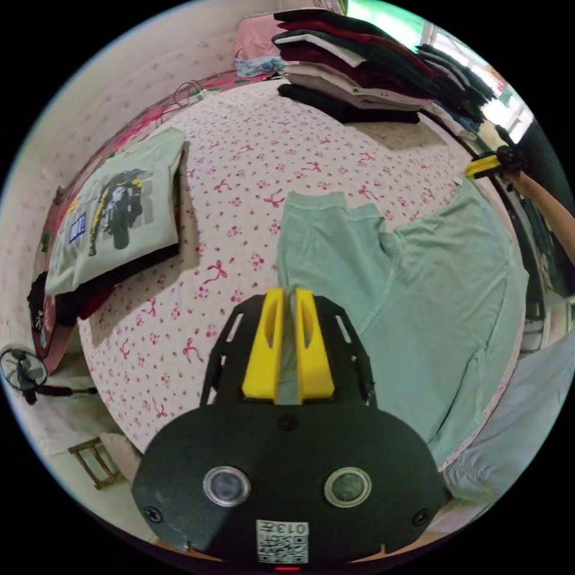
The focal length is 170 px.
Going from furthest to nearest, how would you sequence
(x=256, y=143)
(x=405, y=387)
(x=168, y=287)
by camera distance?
(x=256, y=143) → (x=168, y=287) → (x=405, y=387)

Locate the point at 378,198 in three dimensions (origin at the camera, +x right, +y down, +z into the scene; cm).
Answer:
(14.3, -15.2, 22.7)

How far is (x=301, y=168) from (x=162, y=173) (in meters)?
0.22

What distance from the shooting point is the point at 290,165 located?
242mm

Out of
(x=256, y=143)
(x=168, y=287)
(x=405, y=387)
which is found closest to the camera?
(x=405, y=387)

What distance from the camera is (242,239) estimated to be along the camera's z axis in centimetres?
21.7

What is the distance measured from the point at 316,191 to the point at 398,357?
0.26 metres

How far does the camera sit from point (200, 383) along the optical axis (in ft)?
0.62

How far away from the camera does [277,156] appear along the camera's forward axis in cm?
24.8

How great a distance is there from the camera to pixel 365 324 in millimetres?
190

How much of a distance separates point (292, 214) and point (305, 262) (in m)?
0.07

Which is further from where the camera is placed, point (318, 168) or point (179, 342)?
point (318, 168)

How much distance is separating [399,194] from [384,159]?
101 millimetres

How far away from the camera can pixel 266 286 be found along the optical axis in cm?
20.5

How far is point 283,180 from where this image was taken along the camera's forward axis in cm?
23.5

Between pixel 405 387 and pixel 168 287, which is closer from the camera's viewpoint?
pixel 405 387

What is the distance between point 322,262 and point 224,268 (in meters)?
0.13

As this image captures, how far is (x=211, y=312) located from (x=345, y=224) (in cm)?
20.7

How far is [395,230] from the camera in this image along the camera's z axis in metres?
0.21

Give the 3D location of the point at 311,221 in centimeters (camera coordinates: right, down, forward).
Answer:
(2.9, -9.7, 21.6)

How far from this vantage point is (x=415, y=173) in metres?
0.24

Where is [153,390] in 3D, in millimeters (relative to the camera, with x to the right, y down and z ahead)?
(-210, 150, 179)
